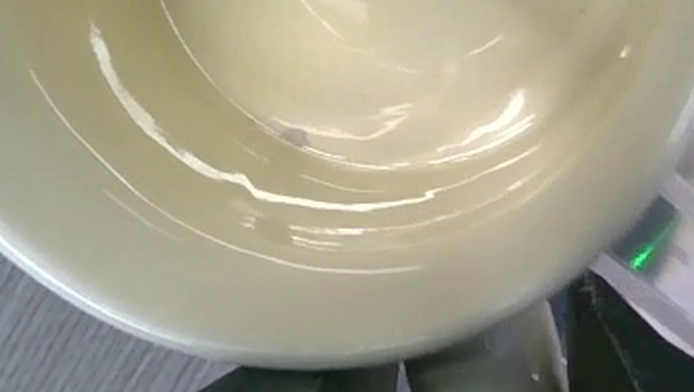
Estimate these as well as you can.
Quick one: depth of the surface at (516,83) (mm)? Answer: 149mm from the camera.
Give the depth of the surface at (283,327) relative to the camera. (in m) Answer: Roughly 0.098m from the viewpoint.
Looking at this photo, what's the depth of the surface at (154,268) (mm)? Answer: Looks like 101mm.
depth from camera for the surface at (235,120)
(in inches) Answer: Roughly 5.9in from the viewpoint.
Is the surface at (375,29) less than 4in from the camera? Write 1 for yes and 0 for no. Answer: 0
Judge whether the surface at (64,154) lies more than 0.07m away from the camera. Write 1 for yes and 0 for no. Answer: 1
